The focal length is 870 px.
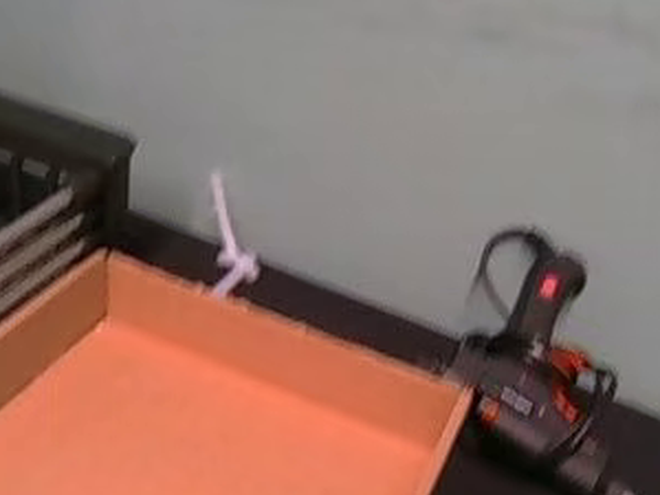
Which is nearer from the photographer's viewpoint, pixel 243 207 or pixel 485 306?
pixel 485 306

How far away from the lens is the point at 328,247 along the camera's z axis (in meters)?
0.520

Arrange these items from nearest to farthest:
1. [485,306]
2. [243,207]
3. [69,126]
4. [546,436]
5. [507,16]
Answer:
[546,436]
[507,16]
[69,126]
[485,306]
[243,207]

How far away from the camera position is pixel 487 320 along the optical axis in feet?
1.618

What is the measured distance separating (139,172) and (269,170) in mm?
95

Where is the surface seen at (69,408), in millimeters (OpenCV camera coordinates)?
(-122, 75, 398)

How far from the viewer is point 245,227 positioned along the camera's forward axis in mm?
540

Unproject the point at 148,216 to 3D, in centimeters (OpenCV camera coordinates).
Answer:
(-11.5, -1.9, 55.8)

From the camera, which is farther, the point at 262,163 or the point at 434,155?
the point at 262,163

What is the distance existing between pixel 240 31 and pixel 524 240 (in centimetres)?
19.0

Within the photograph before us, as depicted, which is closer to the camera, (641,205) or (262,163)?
(641,205)

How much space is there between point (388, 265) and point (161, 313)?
0.138 m

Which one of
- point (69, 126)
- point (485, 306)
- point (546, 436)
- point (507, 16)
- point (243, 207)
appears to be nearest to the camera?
point (546, 436)

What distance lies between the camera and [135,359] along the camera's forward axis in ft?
1.428

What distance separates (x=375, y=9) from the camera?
17.73 inches

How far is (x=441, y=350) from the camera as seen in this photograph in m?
0.483

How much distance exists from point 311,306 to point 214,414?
0.111 metres

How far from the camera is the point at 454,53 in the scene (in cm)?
44.2

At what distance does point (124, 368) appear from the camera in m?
0.427

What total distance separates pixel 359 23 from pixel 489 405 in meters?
0.204

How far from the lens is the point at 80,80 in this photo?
552 millimetres

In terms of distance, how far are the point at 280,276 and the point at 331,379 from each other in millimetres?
118

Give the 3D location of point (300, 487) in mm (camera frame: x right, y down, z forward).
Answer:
(-13, 107, 377)
